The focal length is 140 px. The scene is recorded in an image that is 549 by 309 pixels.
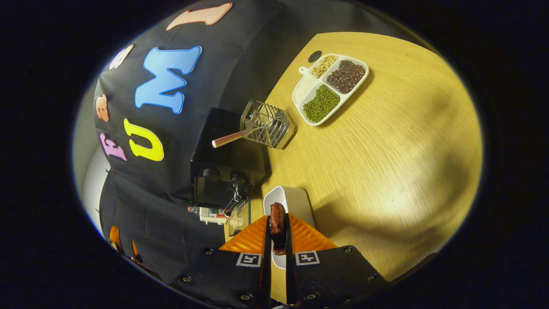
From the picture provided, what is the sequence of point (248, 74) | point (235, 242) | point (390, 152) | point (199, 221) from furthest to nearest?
point (199, 221), point (248, 74), point (390, 152), point (235, 242)

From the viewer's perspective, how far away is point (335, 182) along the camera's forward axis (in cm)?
16.8

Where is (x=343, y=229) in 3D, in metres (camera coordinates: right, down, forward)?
(0.085, 0.101, 0.134)

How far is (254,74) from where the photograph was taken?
398mm

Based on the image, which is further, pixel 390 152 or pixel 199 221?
pixel 199 221

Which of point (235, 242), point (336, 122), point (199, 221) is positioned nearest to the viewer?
point (235, 242)

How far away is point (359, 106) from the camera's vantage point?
149 mm

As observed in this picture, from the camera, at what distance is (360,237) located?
11.0cm

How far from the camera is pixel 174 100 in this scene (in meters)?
0.41

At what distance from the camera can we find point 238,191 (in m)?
0.34

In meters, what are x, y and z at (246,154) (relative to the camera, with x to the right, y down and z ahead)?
(-0.069, -0.008, 0.319)

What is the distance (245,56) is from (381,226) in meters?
0.57

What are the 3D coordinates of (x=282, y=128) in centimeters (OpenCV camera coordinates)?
(1.3, -6.9, 27.7)

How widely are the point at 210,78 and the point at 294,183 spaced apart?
48.9cm

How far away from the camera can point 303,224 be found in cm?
10.7

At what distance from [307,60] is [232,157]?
1.148 feet

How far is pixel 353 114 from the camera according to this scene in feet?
0.52

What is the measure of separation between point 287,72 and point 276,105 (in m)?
0.15

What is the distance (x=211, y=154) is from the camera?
0.878ft

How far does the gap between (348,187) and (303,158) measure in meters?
0.10

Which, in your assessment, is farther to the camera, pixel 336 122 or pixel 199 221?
pixel 199 221

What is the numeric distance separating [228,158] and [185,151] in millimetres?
515

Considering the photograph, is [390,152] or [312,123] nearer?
[390,152]
